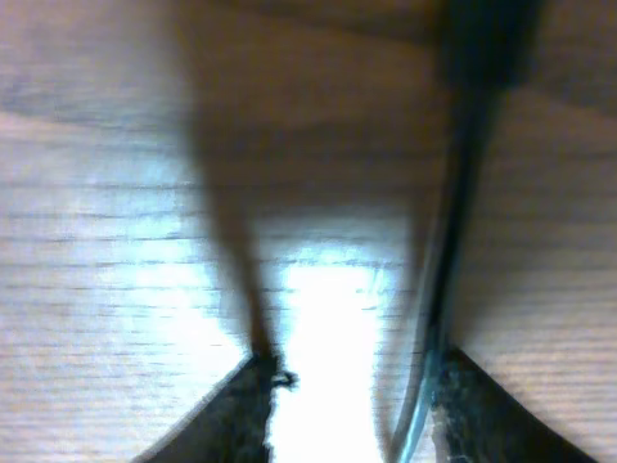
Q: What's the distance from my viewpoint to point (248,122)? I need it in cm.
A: 6.7 cm
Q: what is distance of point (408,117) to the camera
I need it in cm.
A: 6.5 cm
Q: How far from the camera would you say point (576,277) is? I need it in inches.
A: 3.2 in
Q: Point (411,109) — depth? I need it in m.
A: 0.064 m
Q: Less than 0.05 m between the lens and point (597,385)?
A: no
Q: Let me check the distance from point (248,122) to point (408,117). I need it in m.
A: 0.025 m
